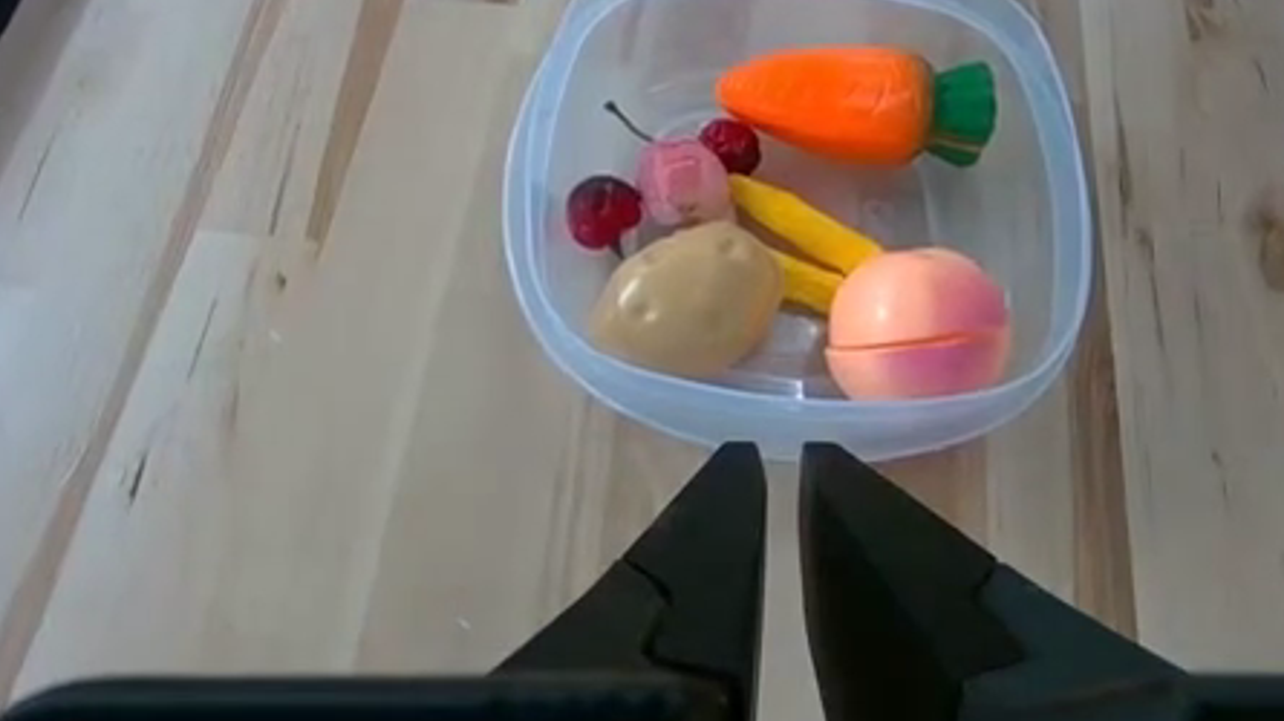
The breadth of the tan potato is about 2 inches.
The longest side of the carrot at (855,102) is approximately 4 inches.
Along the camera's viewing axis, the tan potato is 11 inches out.
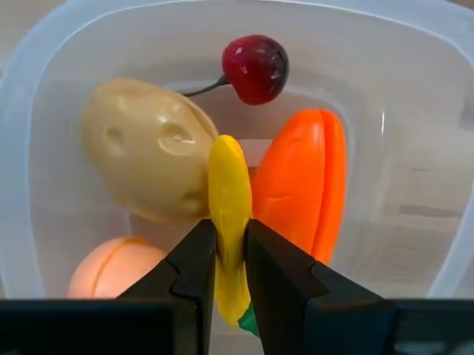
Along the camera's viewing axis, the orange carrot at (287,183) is 4 inches out.
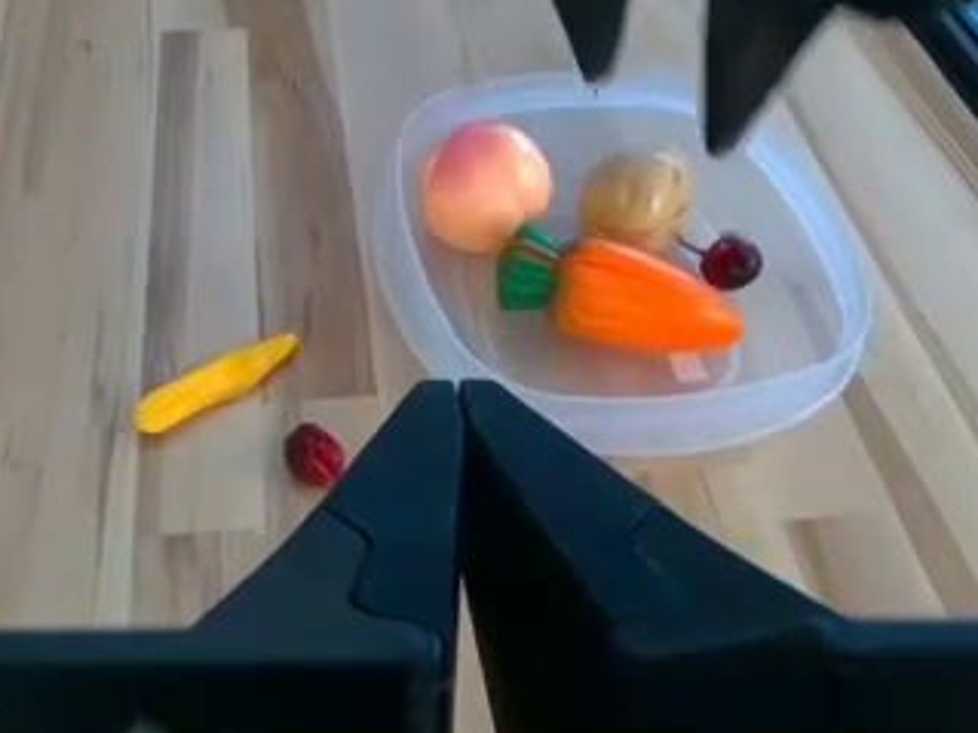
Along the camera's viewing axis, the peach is 16 inches out.
